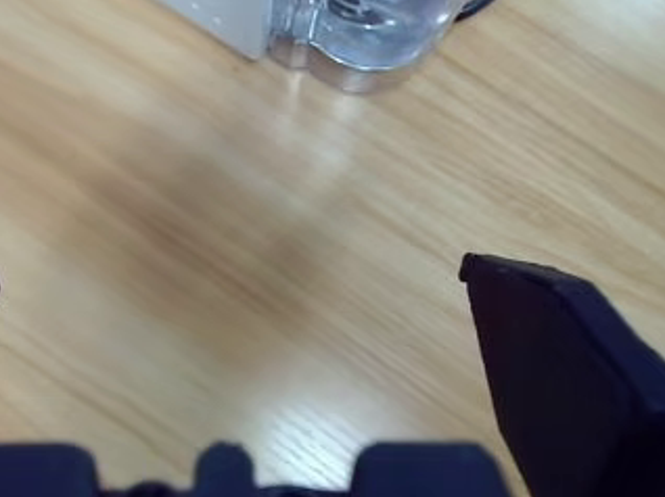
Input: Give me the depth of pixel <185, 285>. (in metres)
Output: 0.286
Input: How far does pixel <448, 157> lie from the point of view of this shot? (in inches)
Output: 12.4
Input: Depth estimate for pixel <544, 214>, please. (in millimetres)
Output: 316
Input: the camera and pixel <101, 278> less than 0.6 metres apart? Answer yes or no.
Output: yes
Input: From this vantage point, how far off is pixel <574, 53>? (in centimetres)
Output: 33.0
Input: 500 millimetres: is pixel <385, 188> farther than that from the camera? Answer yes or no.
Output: no
